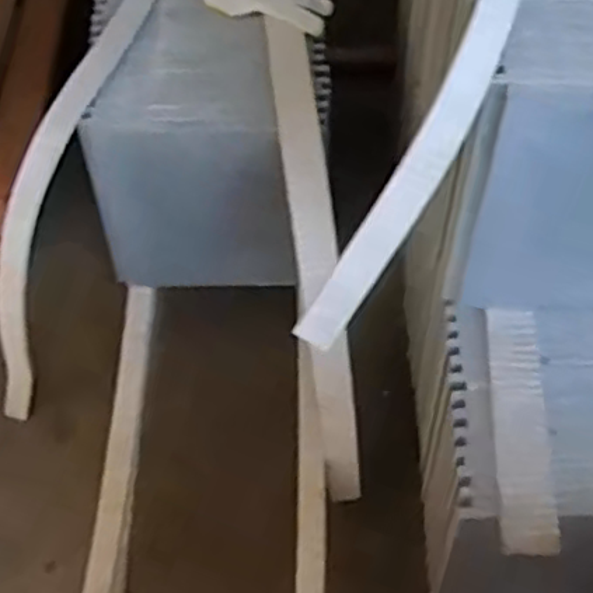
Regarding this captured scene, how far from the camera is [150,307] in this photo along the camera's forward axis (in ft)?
4.182

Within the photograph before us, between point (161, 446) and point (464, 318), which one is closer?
point (464, 318)

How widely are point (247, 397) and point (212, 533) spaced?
215 mm

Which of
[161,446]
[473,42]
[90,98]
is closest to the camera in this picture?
[473,42]

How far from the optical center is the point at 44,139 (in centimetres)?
107.9

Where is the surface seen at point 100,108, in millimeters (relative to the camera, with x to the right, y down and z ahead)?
(-248, -239, 1081)

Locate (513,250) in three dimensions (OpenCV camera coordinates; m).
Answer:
(0.227, -0.048, 0.857)

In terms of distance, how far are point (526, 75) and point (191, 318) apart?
2.424 feet

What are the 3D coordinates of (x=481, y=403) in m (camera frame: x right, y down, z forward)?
(0.198, 0.114, 0.884)

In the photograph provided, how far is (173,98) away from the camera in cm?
110.4

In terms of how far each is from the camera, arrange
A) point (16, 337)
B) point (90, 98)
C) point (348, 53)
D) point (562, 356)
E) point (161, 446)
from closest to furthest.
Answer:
point (562, 356) < point (90, 98) < point (16, 337) < point (161, 446) < point (348, 53)

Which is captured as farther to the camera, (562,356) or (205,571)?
(205,571)

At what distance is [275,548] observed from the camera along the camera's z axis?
128.4cm

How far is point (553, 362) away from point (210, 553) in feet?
2.157

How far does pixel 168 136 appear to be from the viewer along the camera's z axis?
1.099m

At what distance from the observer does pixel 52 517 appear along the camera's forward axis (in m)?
1.285

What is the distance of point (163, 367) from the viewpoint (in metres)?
1.315

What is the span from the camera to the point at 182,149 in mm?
1113

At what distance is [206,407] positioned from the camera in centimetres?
132.6

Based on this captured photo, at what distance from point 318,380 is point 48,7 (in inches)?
35.21

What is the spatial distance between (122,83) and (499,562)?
2.542ft

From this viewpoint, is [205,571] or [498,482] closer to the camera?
[498,482]

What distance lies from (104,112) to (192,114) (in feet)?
0.362
